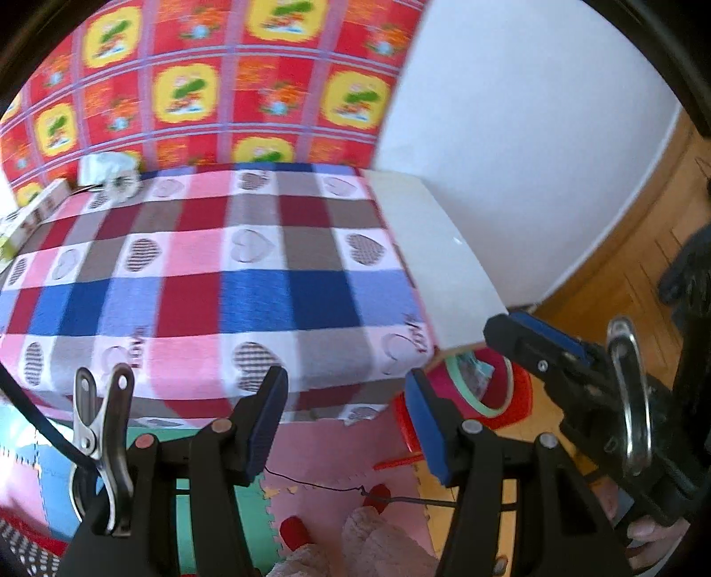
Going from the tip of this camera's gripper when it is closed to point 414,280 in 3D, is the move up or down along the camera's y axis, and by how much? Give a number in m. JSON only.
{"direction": "up", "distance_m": 0.064}

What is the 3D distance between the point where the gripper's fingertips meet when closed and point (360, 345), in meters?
0.14

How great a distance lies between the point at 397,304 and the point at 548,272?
1283 millimetres

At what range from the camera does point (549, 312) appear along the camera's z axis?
4.373 feet

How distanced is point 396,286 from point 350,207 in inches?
6.14

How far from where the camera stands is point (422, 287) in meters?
0.34

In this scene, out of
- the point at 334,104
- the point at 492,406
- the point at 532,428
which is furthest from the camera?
the point at 532,428

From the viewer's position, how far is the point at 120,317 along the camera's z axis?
217 mm

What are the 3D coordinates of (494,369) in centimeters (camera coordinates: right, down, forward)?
(43.4, 19.3, 68.6)

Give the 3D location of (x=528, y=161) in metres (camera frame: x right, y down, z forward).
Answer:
(0.490, -0.380, 0.532)

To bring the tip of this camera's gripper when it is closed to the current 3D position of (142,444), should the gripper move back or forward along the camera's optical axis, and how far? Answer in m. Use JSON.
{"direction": "back", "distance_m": 0.071}

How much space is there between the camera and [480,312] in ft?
1.11

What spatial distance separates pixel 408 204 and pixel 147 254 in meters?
0.42

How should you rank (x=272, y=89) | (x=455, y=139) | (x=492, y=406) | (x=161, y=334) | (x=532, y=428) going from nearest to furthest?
(x=161, y=334)
(x=272, y=89)
(x=455, y=139)
(x=492, y=406)
(x=532, y=428)

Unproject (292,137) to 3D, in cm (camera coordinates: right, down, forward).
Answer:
(-9.3, -29.6, 41.6)

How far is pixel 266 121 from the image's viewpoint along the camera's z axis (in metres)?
0.38

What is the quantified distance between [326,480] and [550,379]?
92.0cm

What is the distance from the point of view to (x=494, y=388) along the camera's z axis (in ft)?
2.18

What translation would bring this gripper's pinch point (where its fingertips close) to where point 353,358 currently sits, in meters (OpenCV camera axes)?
(0.008, 0.019, 0.128)

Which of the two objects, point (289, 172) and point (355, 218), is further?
point (289, 172)

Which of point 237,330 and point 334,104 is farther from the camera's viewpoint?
point 334,104

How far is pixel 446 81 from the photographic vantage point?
1.164 ft

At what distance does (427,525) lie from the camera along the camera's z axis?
2.427 ft

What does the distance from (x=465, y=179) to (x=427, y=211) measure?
0.741 feet

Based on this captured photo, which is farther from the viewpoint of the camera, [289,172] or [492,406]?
[492,406]

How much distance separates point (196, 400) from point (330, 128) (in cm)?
46.4

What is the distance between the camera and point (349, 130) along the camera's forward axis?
1.394 ft
